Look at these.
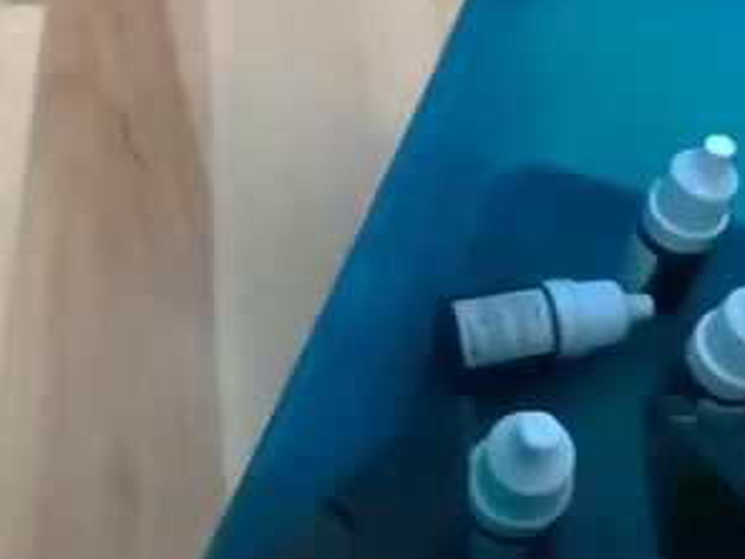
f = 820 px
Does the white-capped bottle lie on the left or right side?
Right.
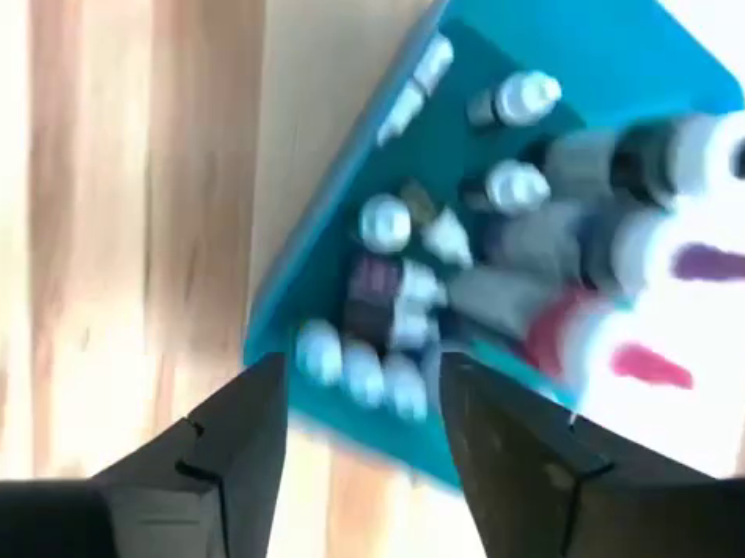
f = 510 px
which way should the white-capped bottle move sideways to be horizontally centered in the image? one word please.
Left.
